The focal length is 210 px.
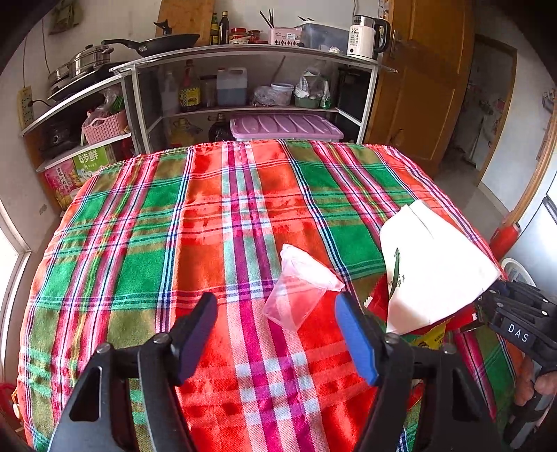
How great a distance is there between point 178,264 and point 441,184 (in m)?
1.985

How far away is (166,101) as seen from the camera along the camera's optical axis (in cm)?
79.0

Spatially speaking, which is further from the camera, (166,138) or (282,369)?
(166,138)

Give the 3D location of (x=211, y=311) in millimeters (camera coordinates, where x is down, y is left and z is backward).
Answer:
(36, 32, -101)

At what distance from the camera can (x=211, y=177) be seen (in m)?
0.235

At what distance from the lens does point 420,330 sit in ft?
0.330

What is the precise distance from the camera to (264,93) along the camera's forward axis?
2.952ft

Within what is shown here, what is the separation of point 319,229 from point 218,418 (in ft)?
0.541

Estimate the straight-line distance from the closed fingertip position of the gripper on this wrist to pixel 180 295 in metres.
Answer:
0.066

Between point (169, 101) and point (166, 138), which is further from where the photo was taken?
point (166, 138)

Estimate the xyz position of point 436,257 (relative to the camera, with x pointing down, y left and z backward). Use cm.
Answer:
(1.1, -9.9, -10.5)

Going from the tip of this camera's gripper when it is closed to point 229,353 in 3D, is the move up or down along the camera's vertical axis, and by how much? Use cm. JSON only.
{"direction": "down", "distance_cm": 3.3}

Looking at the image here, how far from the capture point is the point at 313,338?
12.3cm

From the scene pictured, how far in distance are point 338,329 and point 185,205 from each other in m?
0.176

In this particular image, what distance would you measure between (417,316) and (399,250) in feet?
0.152

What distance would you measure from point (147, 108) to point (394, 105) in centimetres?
122.6

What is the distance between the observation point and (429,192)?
0.257m

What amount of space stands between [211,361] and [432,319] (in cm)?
13.3

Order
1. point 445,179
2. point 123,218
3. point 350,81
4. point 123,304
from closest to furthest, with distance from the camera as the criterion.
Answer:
point 123,304 → point 123,218 → point 350,81 → point 445,179

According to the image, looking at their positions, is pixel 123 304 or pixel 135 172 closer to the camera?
pixel 123 304

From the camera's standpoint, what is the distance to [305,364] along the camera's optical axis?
11.0 cm

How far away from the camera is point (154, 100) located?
0.730m

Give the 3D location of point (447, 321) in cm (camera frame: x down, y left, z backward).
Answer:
(5.3, -11.1, -9.8)

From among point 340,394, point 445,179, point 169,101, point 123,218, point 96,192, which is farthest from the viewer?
point 445,179

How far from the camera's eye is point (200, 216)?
19.0 cm

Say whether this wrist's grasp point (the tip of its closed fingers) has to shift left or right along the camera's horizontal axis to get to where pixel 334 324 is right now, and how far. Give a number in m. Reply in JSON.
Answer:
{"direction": "right", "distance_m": 0.039}

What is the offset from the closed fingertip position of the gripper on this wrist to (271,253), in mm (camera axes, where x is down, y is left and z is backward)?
(-24, 3, -36)
